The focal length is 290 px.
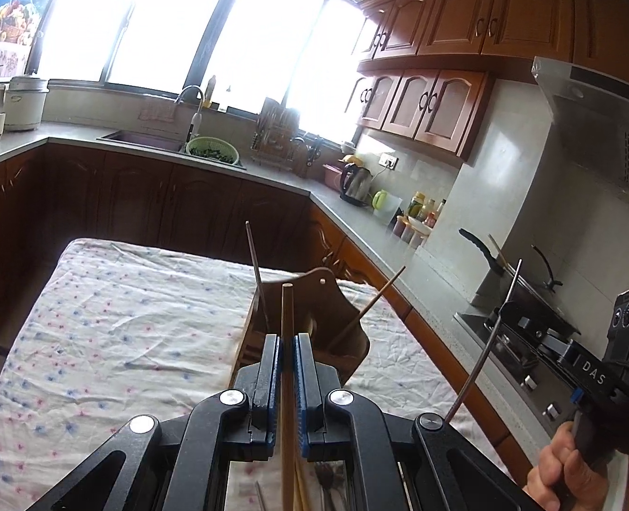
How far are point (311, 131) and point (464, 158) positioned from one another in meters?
1.33

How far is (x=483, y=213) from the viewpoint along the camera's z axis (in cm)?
94.8

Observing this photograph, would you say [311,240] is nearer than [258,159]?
Yes

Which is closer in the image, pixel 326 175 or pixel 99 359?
pixel 99 359

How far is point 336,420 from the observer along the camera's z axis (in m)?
0.08

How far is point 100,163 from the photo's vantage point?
1.05 meters

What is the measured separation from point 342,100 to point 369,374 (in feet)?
6.49

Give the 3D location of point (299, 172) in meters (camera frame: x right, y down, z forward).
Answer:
(-0.093, -0.536, 1.832)

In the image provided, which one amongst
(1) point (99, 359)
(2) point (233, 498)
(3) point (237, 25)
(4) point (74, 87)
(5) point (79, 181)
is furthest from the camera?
(3) point (237, 25)

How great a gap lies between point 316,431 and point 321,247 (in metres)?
1.25

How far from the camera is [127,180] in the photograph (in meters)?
1.15

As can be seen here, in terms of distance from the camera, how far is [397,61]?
51.50 inches

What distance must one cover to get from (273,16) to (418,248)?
6.152ft

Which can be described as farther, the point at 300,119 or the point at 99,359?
the point at 300,119

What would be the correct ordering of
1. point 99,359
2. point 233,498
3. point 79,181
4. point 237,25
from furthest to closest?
point 237,25
point 79,181
point 99,359
point 233,498

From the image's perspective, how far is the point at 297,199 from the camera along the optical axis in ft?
4.93

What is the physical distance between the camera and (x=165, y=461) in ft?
0.19

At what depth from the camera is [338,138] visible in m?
2.17

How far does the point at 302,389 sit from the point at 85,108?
2.13 meters

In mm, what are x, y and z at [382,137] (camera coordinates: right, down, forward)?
(492, -827, 1899)

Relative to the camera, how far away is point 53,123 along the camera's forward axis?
1.11 m

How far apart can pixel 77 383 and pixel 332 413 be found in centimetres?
34.2

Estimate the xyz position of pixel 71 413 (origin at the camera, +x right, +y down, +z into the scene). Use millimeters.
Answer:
(-262, 174, 199)
